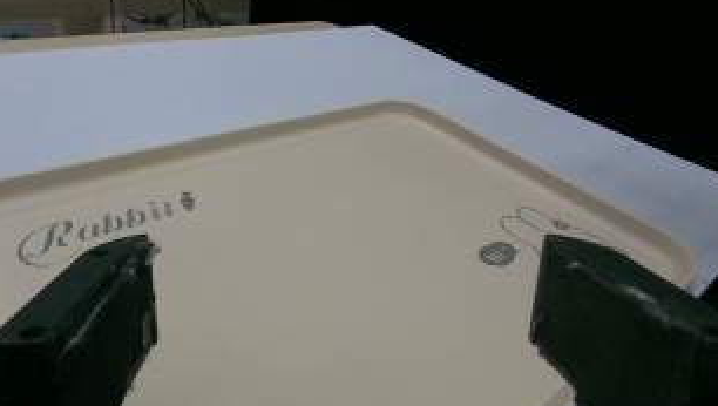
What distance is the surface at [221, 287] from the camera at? about 24.7 centimetres
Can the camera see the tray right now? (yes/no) yes
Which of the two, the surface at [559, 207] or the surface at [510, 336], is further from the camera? the surface at [559, 207]
